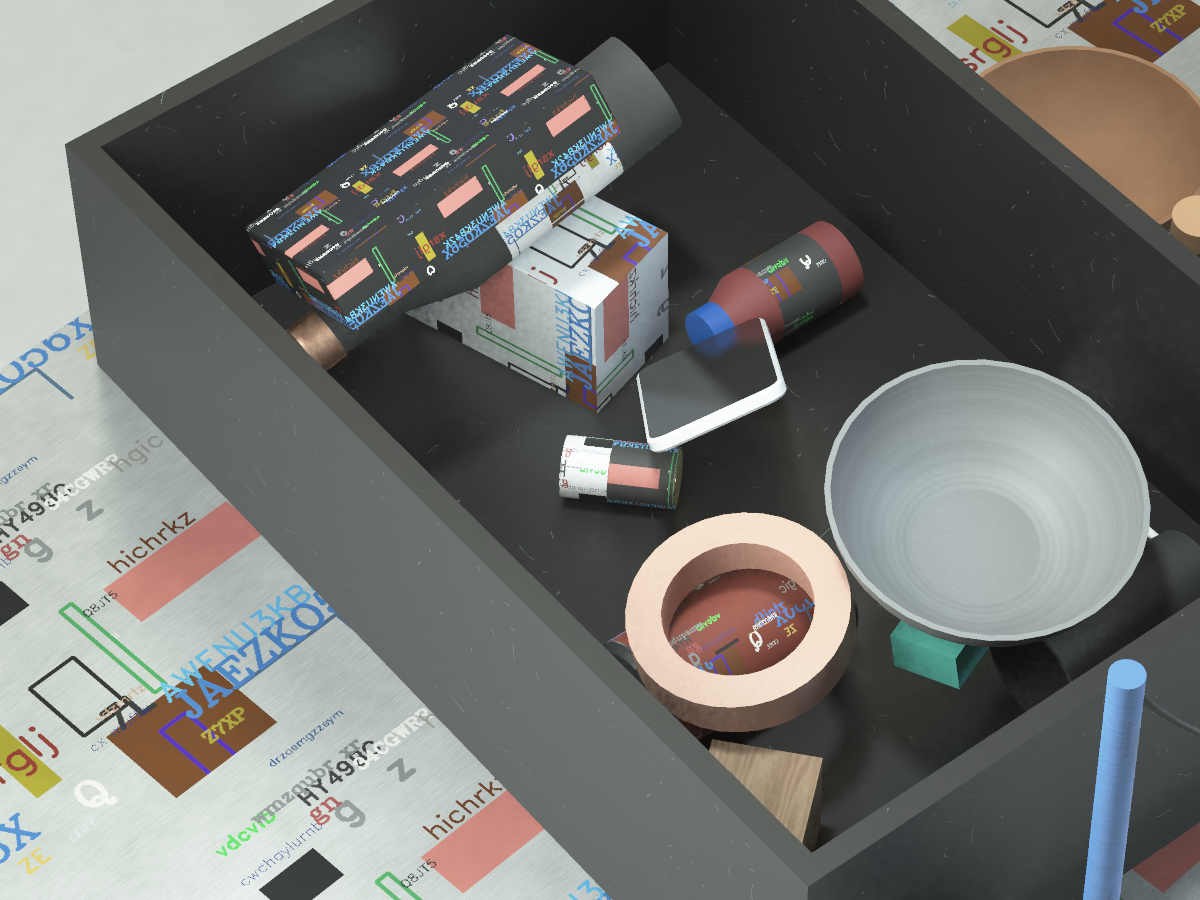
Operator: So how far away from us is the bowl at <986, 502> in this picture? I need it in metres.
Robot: 2.27 meters
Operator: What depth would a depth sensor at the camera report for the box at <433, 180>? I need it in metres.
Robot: 2.28 meters
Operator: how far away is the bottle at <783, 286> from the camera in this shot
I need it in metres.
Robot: 2.44 meters
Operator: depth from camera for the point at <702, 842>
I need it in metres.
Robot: 2.10 meters
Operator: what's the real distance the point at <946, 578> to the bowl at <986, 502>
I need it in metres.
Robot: 0.05 meters
